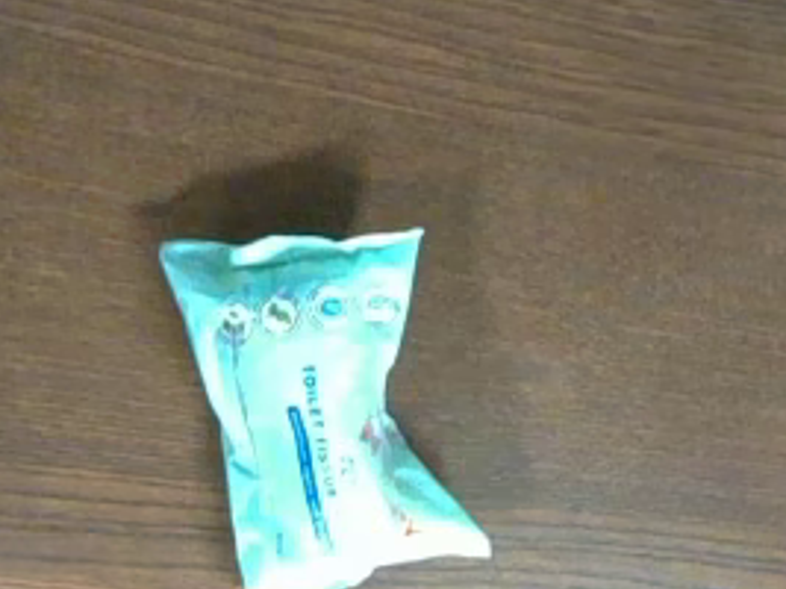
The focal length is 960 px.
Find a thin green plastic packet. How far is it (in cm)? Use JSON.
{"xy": [295, 298], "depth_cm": 29.1}
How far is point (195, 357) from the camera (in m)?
0.302
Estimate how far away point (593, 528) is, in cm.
34.0
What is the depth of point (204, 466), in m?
0.324
